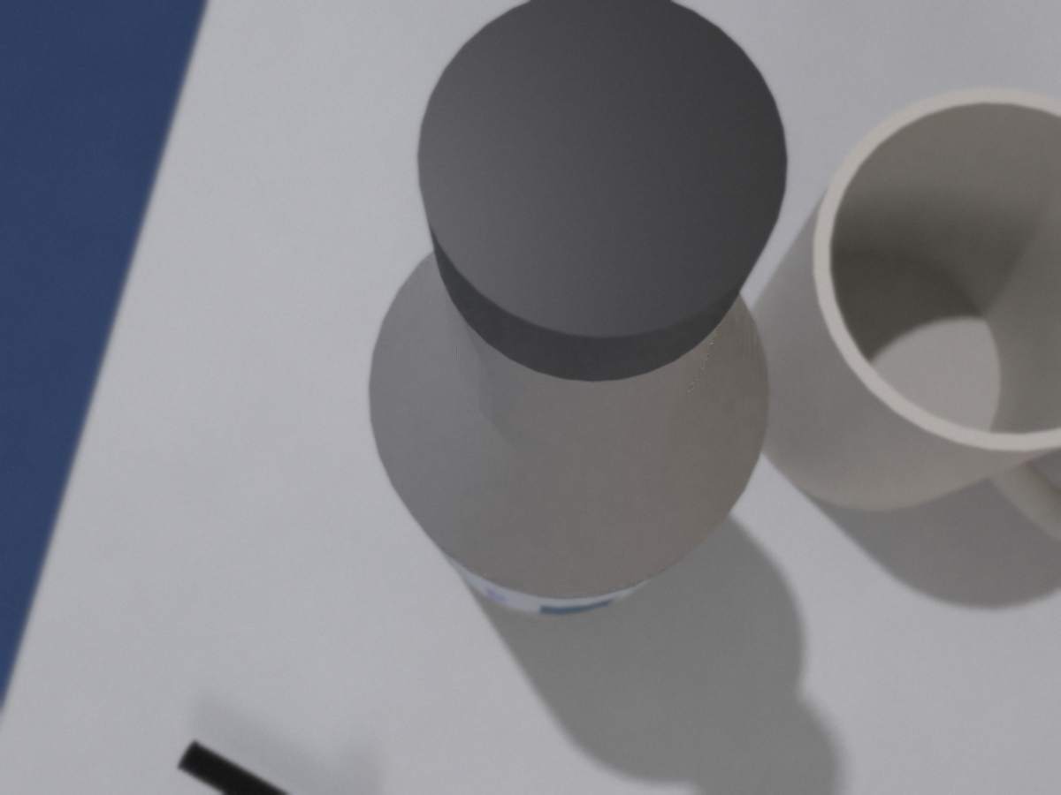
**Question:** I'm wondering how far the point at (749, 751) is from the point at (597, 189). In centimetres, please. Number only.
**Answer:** 24.3

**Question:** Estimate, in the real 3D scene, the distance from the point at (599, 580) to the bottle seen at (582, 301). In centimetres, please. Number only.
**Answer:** 9.2

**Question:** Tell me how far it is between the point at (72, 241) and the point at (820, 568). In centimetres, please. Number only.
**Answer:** 84.3

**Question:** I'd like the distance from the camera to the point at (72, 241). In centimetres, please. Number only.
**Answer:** 103.8

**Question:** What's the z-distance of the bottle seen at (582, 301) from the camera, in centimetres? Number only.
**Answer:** 10.5

